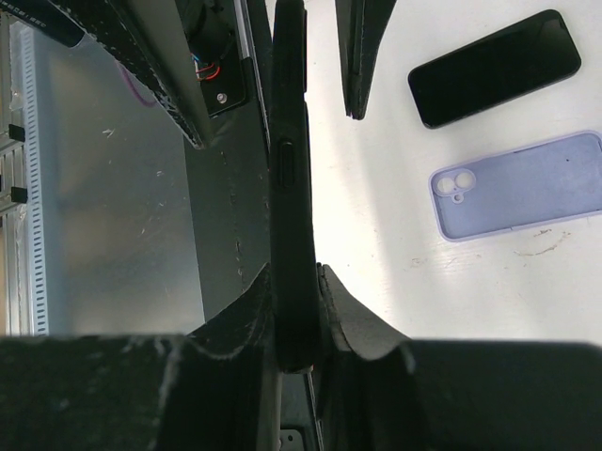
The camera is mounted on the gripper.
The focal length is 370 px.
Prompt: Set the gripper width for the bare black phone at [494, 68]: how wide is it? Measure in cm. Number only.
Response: 6.9

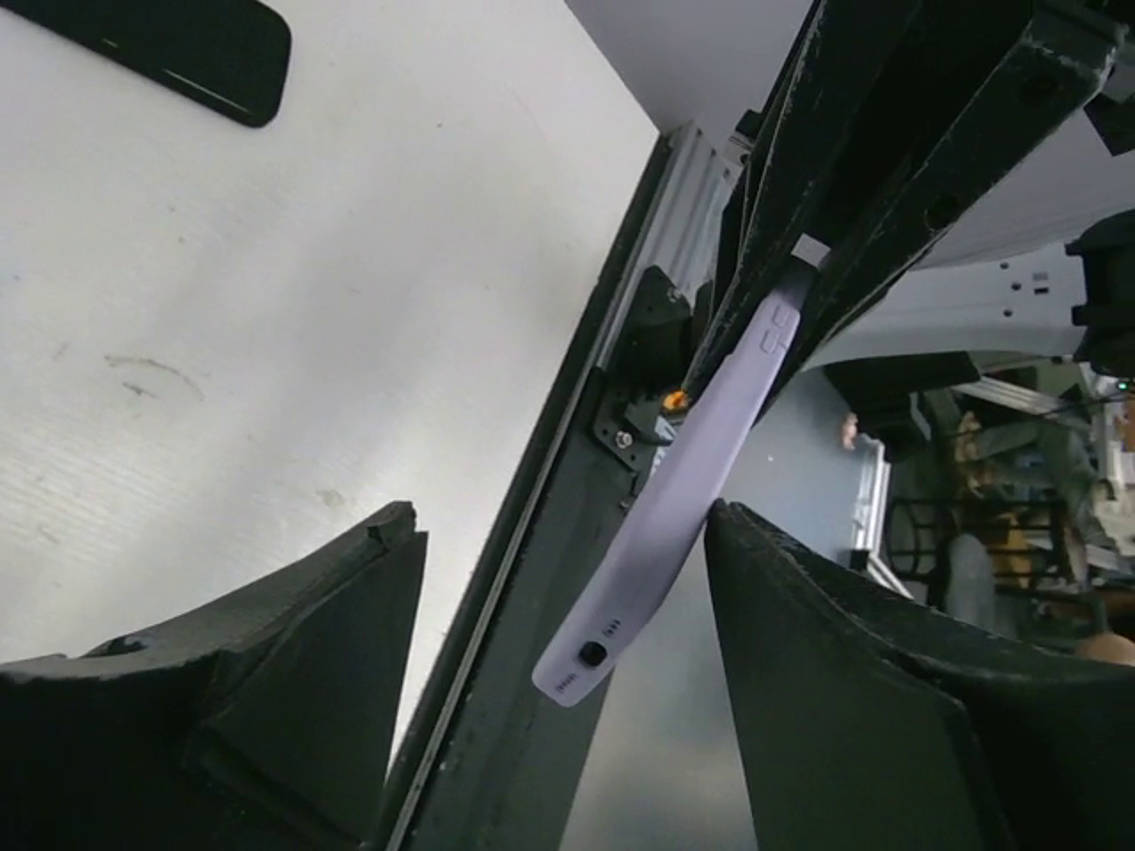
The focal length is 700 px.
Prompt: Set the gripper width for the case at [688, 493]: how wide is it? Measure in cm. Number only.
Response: 1.3

